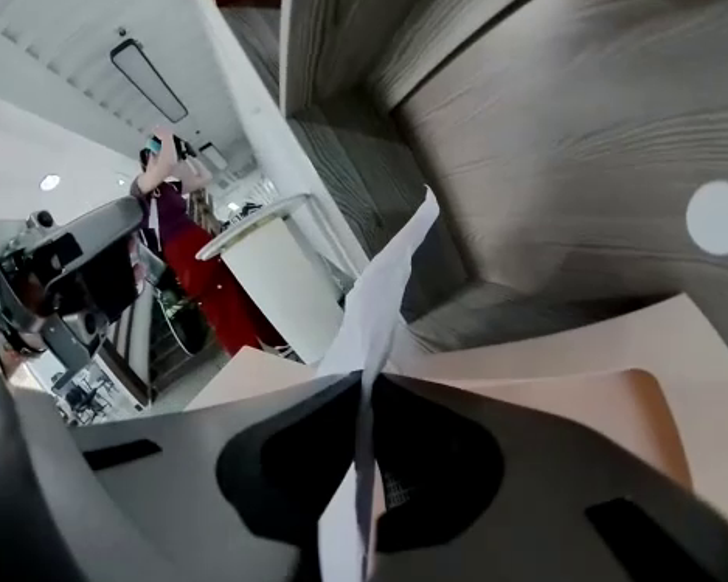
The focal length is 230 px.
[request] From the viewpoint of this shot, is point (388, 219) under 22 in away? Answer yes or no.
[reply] yes
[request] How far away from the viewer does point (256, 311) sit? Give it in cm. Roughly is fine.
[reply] 124 cm or so.
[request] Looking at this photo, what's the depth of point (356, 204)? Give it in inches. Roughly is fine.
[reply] About 11 in from the camera.
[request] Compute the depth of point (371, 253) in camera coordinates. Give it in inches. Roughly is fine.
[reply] It's about 12 in away.
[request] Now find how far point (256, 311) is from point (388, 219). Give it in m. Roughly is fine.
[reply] ~1.14 m
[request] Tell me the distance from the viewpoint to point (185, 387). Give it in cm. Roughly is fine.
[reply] 230 cm.
